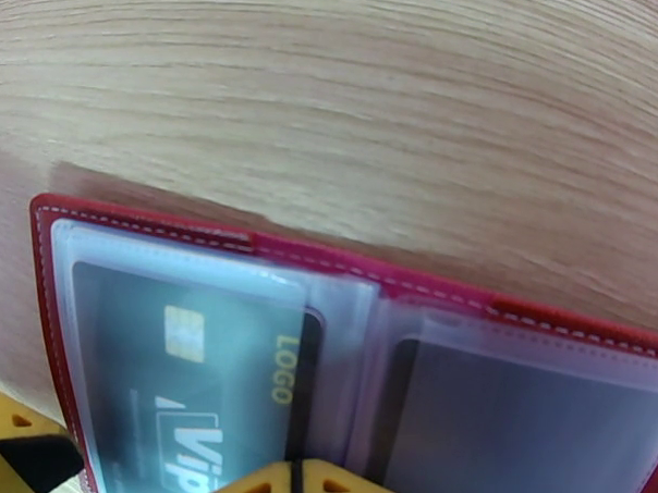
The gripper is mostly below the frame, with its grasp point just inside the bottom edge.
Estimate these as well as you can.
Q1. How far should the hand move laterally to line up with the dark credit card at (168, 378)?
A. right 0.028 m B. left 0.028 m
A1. B

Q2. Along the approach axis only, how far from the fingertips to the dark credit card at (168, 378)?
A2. 0.011 m

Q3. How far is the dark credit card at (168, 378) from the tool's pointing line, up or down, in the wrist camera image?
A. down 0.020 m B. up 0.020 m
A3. B

